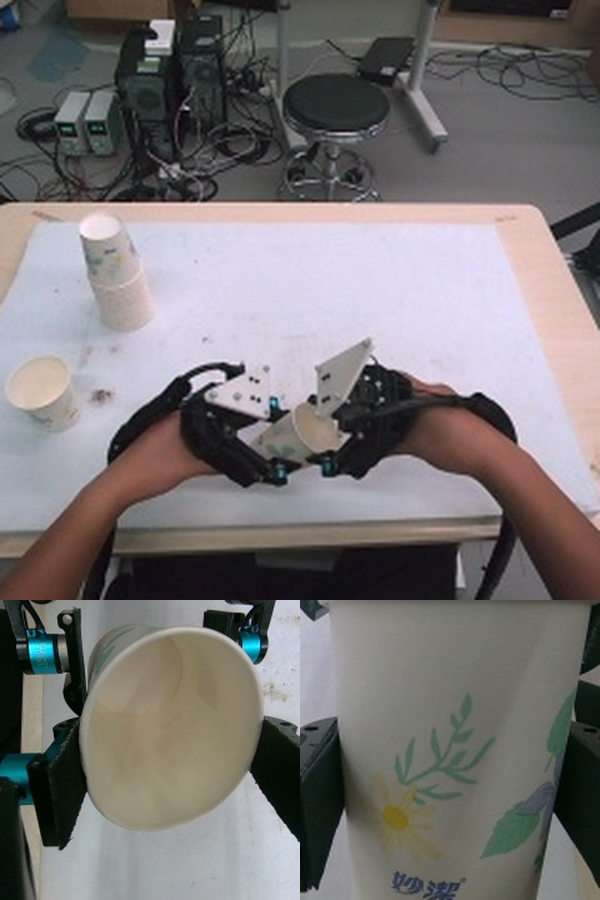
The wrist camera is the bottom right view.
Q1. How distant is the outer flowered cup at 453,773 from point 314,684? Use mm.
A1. ~151 mm

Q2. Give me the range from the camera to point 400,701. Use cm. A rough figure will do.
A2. ~6 cm

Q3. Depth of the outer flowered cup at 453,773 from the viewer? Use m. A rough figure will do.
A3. ~0.07 m

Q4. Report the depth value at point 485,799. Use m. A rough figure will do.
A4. ~0.07 m

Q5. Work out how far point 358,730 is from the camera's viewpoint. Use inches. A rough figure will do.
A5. ~3 in

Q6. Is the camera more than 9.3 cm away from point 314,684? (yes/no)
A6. Yes

